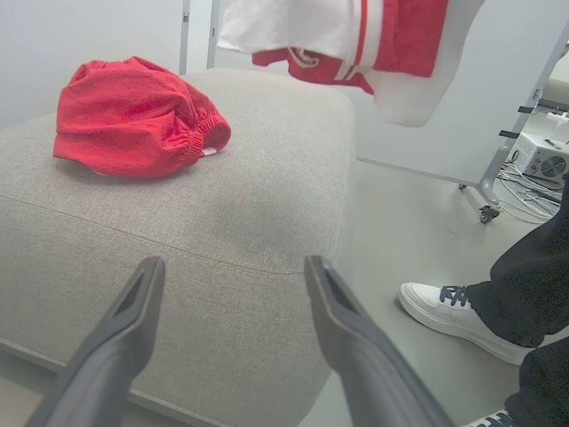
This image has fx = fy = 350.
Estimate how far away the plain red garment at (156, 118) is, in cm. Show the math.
Real span ≈ 18.9 cm
Edge pixels: (58, 109), (228, 126)
Apparent span = √((228 − 58)² + (126 − 109)²) = 171 px
Distance = focal length × real span ÷ apparent span = 350 × 18.9 ÷ 171 = 38.7 cm
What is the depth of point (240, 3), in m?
0.221
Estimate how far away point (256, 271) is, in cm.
32.4
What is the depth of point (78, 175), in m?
0.384
